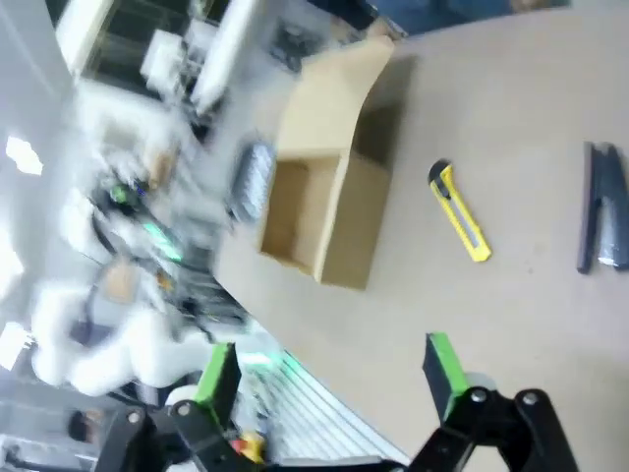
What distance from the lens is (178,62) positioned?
407.2cm

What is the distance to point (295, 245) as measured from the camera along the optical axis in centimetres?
72.3

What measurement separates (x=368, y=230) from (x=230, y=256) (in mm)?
623

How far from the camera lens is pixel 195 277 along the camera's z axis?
97.48 inches

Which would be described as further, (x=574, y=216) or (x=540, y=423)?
(x=574, y=216)

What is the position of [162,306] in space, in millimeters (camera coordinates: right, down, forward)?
(-1106, 456, 2402)

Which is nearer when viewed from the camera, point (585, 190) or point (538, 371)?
point (585, 190)

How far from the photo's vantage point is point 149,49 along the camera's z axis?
15.637 feet

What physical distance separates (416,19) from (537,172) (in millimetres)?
457

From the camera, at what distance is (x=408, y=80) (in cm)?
52.0

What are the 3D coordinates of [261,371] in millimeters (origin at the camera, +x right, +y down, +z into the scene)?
(-152, 367, 972)

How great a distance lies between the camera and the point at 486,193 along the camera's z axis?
37.6 centimetres

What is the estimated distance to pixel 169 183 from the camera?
7.401ft

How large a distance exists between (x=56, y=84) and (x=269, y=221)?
4775 mm

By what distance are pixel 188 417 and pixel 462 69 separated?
51.2cm

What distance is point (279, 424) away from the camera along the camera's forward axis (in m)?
0.905

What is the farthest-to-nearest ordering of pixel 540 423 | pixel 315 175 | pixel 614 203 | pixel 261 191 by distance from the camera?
pixel 261 191
pixel 315 175
pixel 614 203
pixel 540 423

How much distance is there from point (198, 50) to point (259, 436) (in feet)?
15.688

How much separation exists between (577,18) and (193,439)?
514mm

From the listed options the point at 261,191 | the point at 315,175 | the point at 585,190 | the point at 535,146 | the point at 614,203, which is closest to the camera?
the point at 614,203

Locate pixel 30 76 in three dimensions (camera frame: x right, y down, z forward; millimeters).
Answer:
(-2929, -1728, 2521)

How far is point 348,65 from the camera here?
1.798ft

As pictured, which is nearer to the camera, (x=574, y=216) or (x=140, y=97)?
(x=574, y=216)
